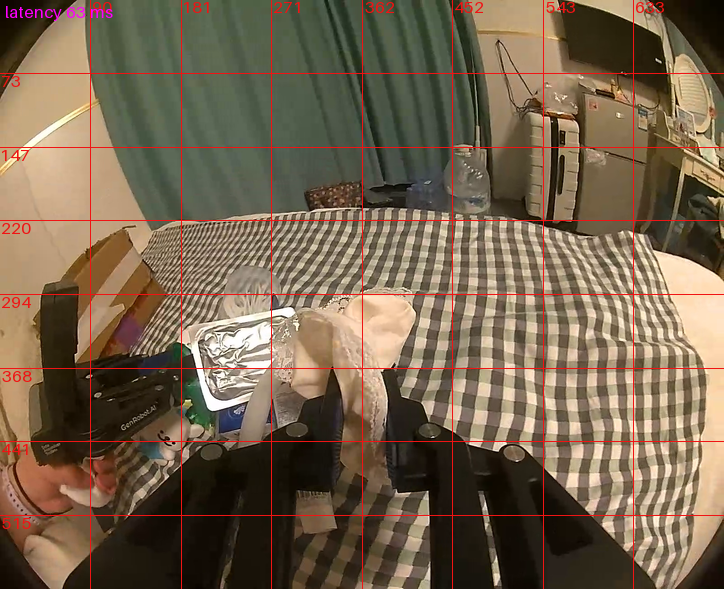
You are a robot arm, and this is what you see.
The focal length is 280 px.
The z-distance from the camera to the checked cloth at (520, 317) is 7.9in.
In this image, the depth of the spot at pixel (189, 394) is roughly 7.8in.
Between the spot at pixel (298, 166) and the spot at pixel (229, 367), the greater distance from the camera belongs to the spot at pixel (298, 166).
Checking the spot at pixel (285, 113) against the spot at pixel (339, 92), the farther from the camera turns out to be the spot at pixel (339, 92).
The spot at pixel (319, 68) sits 49.1in from the camera.
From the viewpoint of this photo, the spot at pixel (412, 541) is 4.6in away.
